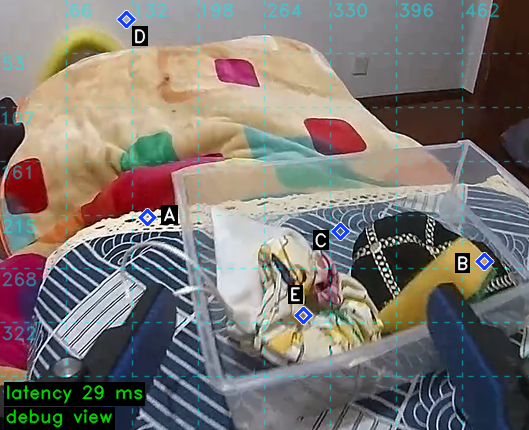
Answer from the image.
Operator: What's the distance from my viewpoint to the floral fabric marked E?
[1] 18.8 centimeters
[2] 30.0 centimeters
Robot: [1]
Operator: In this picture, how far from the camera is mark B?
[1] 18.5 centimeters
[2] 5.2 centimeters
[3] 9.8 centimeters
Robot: [1]
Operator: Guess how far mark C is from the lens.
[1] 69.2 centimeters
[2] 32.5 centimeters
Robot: [2]
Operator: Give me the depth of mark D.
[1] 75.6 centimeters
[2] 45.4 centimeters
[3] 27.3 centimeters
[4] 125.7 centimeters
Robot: [4]
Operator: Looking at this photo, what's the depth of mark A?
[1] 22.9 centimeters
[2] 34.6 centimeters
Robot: [2]
